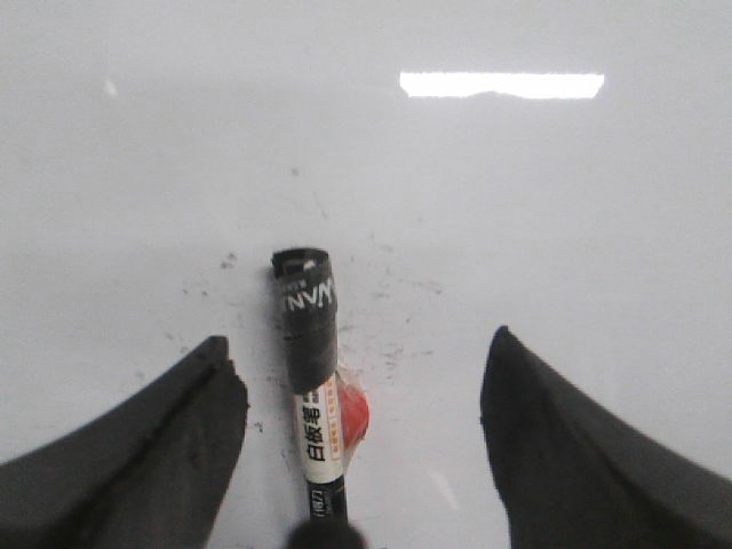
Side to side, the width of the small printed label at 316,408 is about 0.015 meters.
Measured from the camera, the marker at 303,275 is 0.193 meters away.
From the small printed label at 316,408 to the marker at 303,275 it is 0.051 meters.
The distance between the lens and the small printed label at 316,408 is 0.206 meters.
